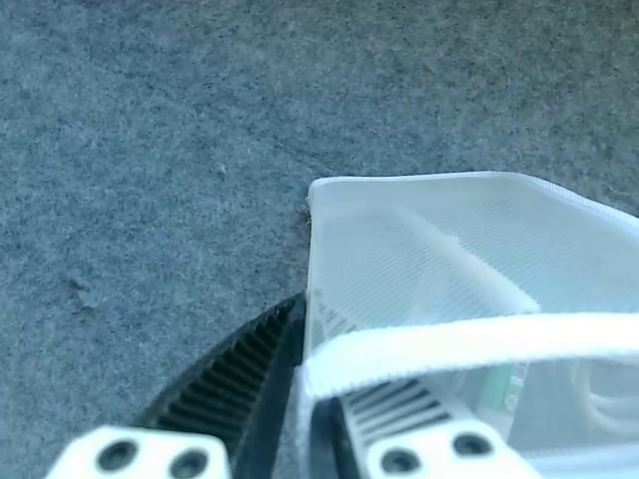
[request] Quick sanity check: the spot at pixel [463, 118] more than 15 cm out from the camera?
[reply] Yes.
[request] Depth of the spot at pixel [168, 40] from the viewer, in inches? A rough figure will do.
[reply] 11 in.
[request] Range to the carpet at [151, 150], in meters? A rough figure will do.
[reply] 0.28 m.
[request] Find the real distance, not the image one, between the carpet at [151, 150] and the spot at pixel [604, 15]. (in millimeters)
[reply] 305 mm.
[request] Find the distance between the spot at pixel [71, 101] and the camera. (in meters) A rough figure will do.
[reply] 0.28 m.
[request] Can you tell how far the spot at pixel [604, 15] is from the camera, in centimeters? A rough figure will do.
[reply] 29 cm.
